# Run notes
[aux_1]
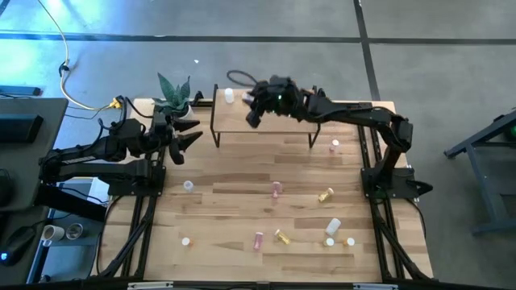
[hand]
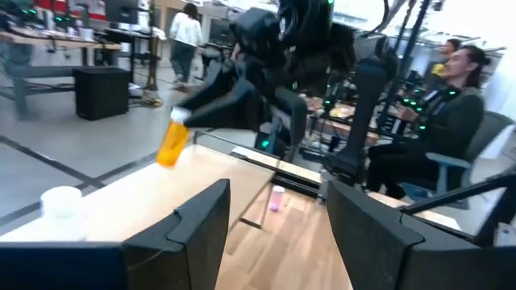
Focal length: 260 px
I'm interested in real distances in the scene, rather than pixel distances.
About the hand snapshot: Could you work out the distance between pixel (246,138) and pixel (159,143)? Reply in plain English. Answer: My estimate is 1.15 m.
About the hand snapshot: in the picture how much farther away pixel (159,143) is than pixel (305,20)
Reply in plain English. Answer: I'd say 2.66 m.
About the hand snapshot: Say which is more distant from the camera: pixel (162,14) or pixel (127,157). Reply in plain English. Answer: Looks like pixel (162,14).
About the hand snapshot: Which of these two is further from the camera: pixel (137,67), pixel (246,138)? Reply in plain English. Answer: Farther: pixel (137,67)
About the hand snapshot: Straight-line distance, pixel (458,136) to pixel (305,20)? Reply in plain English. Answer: Just about 1.86 m.
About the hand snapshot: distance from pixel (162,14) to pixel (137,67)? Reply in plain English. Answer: My estimate is 1.09 m.
